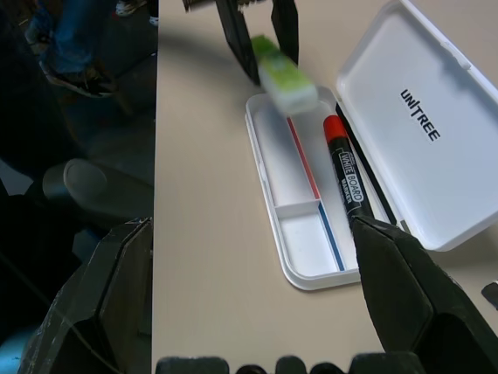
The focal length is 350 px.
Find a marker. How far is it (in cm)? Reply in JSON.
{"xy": [354, 194], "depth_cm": 25.5}
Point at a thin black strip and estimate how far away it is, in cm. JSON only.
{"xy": [338, 109], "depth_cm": 31.9}
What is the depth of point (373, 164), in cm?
27.2
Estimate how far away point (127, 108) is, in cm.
153.5
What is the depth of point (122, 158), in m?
1.430
